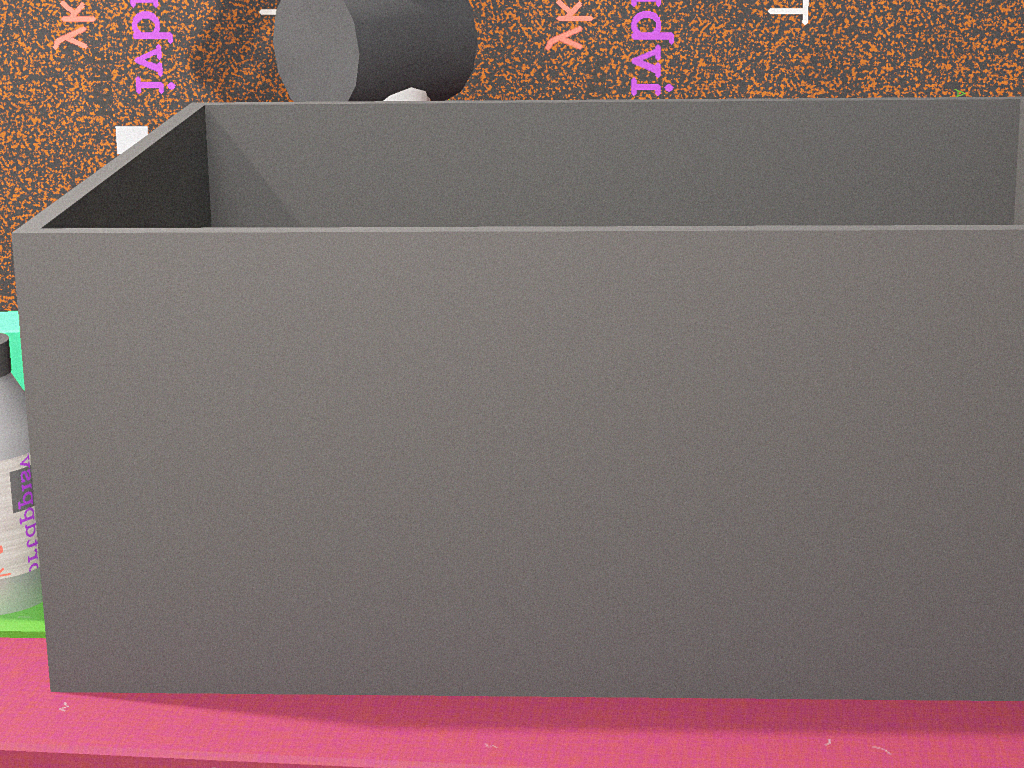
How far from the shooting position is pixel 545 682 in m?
0.730

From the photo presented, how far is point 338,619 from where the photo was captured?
728 millimetres

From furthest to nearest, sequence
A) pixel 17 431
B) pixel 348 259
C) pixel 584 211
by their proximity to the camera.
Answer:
pixel 584 211, pixel 17 431, pixel 348 259

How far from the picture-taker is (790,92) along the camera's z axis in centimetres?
137.8

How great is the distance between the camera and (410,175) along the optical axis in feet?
3.209

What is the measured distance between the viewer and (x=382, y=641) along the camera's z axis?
729mm

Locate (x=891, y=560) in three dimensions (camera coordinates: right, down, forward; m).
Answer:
(0.132, 0.061, 0.710)

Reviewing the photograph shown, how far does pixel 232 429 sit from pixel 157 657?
0.302 ft

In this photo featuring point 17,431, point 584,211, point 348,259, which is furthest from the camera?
point 584,211

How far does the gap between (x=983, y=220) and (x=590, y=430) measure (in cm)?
34.4

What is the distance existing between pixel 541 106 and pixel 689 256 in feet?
0.979

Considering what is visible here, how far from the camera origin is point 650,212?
977 millimetres

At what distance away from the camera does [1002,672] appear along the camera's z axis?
2.361ft

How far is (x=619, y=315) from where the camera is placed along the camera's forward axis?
0.691m

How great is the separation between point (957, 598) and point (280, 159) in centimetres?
41.9

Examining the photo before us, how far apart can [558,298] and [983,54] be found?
752mm

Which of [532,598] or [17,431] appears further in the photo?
[17,431]

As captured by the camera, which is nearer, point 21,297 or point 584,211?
point 21,297

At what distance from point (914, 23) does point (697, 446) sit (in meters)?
0.731

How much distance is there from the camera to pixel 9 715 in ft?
2.374

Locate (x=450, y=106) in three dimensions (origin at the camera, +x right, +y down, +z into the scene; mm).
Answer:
(-29, -131, 968)

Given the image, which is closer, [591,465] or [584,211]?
[591,465]

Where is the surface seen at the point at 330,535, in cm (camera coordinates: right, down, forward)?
(-6.4, 5.3, 71.9)
